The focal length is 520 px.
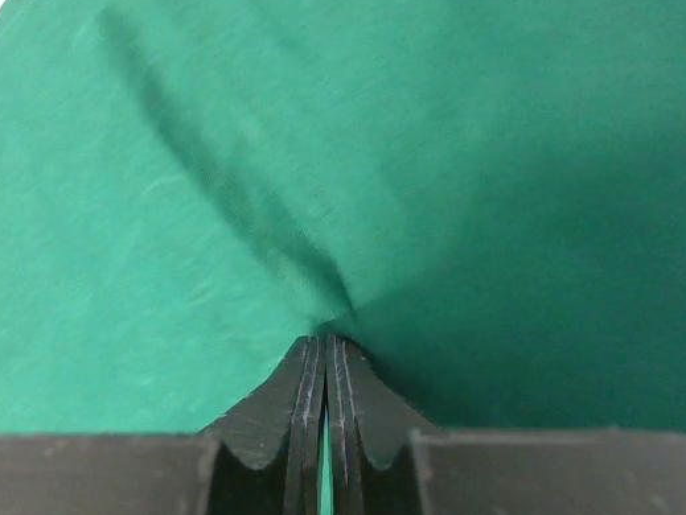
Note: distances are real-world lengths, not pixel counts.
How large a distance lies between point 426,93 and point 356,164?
0.025m

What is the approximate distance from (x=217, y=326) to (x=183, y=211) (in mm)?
38

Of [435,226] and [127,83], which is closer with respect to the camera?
[435,226]

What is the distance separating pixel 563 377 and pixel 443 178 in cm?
5.9

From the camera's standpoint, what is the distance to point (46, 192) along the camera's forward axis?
6.91 inches

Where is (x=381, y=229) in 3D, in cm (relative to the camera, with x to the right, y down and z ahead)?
(1.0, -0.7, 13.8)

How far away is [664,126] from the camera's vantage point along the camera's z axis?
111 mm

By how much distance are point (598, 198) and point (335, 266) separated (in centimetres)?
6.7

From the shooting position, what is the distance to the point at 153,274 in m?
0.169

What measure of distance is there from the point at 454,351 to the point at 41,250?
0.485 ft

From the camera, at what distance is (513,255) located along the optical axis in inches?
5.10

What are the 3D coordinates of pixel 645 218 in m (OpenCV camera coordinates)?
(0.068, -0.009, 0.118)

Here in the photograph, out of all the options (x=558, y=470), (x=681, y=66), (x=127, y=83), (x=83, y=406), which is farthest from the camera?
(x=83, y=406)

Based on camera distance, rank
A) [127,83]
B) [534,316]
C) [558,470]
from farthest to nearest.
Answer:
1. [127,83]
2. [534,316]
3. [558,470]

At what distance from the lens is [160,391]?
18.1cm

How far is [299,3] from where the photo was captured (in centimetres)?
13.1

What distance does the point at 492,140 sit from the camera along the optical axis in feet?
0.405

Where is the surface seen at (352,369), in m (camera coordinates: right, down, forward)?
(0.002, 0.024, 0.112)

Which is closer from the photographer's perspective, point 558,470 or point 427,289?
point 558,470

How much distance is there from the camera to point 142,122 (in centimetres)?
15.5

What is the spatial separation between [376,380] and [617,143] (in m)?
0.074

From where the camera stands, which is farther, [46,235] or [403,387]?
[46,235]

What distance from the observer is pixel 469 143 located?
12.5 centimetres
